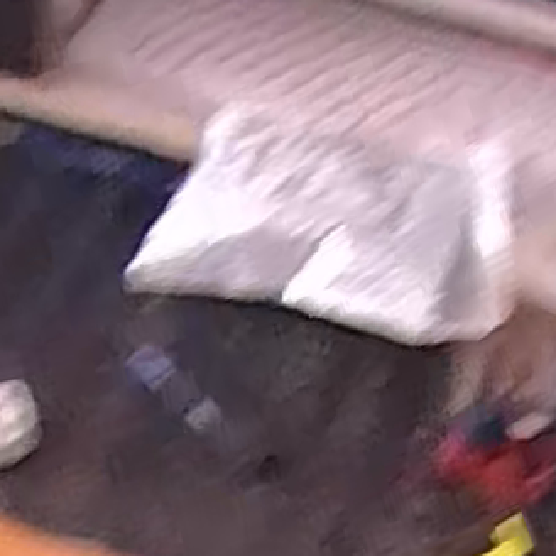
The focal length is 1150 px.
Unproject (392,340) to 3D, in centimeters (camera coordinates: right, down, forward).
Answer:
(6.8, 3.7, 67.2)

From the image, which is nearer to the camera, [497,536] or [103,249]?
[497,536]

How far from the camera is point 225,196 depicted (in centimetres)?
72.6

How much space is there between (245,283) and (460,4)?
0.265 m

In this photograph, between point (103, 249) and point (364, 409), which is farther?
point (103, 249)

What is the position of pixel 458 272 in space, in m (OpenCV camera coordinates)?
(0.107, -0.003, 0.677)

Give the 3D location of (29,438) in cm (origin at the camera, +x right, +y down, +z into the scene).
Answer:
(-13.9, 9.0, 64.5)

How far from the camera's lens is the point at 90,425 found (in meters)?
0.659

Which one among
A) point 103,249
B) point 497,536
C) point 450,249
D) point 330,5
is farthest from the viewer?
point 330,5

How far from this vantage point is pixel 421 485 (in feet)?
2.082

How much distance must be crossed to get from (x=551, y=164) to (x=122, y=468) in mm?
350

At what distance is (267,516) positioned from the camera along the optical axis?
633mm

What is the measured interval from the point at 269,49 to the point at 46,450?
345 millimetres

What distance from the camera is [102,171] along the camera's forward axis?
2.658 feet

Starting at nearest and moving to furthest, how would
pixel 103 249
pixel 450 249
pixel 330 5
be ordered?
1. pixel 450 249
2. pixel 103 249
3. pixel 330 5

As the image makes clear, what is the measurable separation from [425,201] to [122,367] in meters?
0.210

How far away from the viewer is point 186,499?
2.081 ft

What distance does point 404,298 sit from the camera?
672mm

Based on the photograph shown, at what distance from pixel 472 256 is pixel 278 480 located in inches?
7.04

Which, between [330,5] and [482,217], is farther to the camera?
[330,5]

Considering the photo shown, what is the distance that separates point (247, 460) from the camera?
25.35 inches

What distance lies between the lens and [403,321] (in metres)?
0.670

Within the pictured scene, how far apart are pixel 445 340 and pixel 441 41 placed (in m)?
0.265
